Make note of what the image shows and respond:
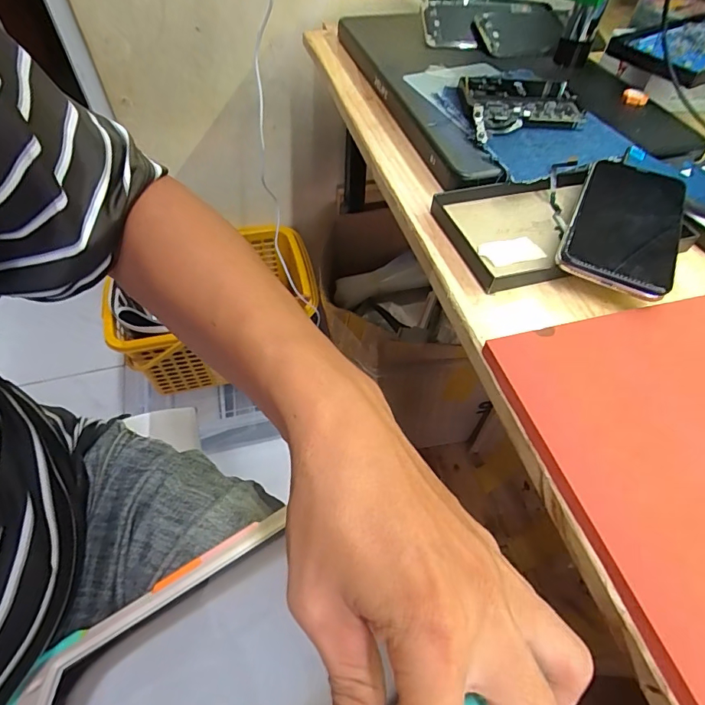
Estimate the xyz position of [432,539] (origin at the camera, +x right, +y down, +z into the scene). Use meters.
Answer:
(0.027, 0.063, 0.150)

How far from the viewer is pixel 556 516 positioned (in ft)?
0.733

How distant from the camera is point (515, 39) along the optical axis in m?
0.480

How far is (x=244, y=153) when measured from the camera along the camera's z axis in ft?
2.480

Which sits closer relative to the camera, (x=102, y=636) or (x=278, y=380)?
(x=278, y=380)

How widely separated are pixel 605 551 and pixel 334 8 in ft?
2.074

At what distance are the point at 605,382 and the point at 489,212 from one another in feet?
0.553

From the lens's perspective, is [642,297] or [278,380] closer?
[278,380]

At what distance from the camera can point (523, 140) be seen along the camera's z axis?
369mm

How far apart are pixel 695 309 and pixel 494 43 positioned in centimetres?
36.8

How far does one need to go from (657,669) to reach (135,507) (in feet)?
1.065

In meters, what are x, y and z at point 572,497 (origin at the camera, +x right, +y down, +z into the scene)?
(0.105, 0.070, 0.213)

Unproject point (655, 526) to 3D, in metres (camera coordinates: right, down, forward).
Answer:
(0.140, 0.080, 0.206)

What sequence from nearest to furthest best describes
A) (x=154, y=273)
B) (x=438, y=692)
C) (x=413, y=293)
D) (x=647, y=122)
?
(x=438, y=692) → (x=154, y=273) → (x=647, y=122) → (x=413, y=293)

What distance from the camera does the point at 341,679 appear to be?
0.158m

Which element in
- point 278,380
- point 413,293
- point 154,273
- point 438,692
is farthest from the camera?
point 413,293

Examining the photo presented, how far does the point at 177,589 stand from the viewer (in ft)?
0.952

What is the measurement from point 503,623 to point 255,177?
2.550 feet

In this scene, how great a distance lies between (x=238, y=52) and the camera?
0.644 metres

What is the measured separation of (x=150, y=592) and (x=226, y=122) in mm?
688

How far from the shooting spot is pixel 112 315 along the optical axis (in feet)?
2.376

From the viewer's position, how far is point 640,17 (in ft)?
1.627

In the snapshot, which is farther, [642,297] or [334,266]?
[334,266]
